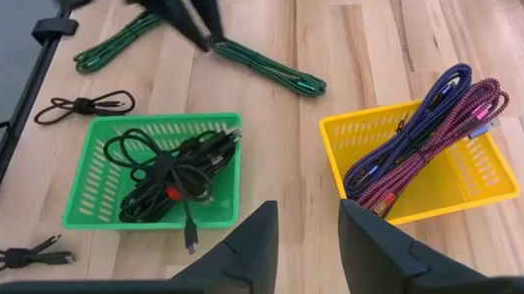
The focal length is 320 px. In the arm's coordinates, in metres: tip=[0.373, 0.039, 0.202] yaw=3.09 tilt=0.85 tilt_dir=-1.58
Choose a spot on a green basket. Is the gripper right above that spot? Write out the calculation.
Green basket: pixel (102, 184)
Spot straight below the gripper: (302, 286)
Gap right in the picture ≈ -0.198 m
Gap up in the picture ≈ 0.091 m
Picture right, in the arm's axes = (cos(yaw), sin(yaw)) = (cos(3.09), sin(3.09)) = (-0.999, 0.052)
Picture up, in the arm's axes = (-sin(yaw), cos(yaw)) = (-0.052, -0.999)
Move = gap right × picture right + gap up × picture up = -0.198 × (-0.999, 0.052) + 0.091 × (-0.052, -0.999) = (0.193, -0.101) m
Goal = tip + move = (0.373, 0.039) + (0.193, -0.101) = (0.566, -0.062) m
Length of the move = √(0.193² + (-0.101)²) = 0.218 m
Lined up (within 0.02 m)? 0.218 ≥ 0.02, so no
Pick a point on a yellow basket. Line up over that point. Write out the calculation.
Yellow basket: pixel (466, 180)
Spot straight below the gripper: (302, 286)
Gap right in the picture ≈ 0.169 m
Gap up in the picture ≈ 0.099 m
Picture right, in the arm's axes = (cos(yaw), sin(yaw)) = (cos(3.09), sin(3.09)) = (-0.999, 0.052)
Picture up, in the arm's axes = (-sin(yaw), cos(yaw)) = (-0.052, -0.999)
Move = gap right × picture right + gap up × picture up = 0.169 × (-0.999, 0.052) + 0.099 × (-0.052, -0.999) = (-0.174, -0.090) m
Goal = tip + move = (0.373, 0.039) + (-0.174, -0.090) = (0.199, -0.051) m
Length of the move = √((-0.174)² + (-0.090)²) = 0.196 m
Already lined up (within 0.02 m)? 0.196 ≥ 0.02, so no
